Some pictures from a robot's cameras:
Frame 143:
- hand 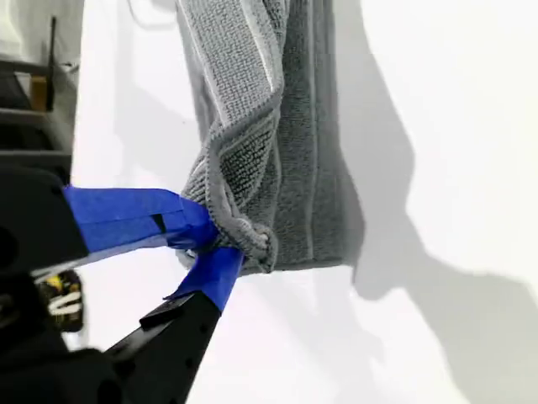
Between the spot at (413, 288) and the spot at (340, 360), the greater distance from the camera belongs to the spot at (340, 360).
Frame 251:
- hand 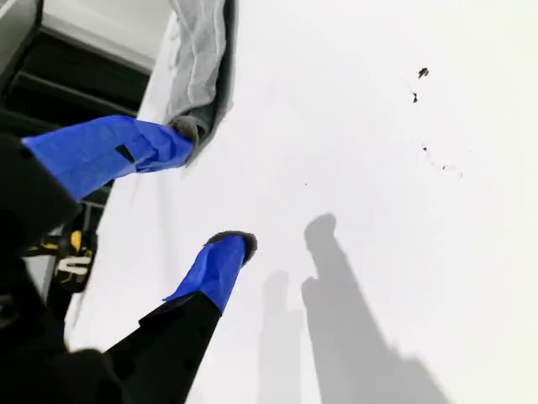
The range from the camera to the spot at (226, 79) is twenty-eight centimetres.
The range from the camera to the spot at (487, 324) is nine centimetres.
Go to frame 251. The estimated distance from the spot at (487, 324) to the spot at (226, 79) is twenty-four centimetres.
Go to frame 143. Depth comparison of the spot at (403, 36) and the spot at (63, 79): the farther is the spot at (63, 79).
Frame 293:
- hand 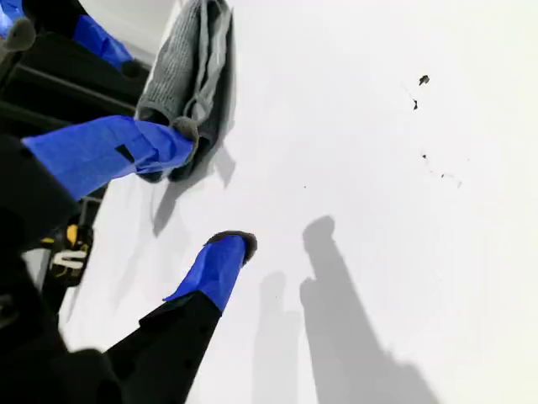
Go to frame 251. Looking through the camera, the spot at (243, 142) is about twenty-three centimetres away.
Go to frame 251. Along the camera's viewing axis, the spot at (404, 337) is eleven centimetres out.
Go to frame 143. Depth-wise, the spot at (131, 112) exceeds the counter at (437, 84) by twenty-five centimetres.
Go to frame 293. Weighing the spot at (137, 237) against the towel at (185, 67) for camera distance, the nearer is the towel at (185, 67).
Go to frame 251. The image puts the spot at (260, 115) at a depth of twenty-one centimetres.
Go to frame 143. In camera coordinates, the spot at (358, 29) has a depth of twenty centimetres.
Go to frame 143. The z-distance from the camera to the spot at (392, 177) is nineteen centimetres.
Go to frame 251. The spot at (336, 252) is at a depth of fourteen centimetres.
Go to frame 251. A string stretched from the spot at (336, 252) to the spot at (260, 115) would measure eleven centimetres.
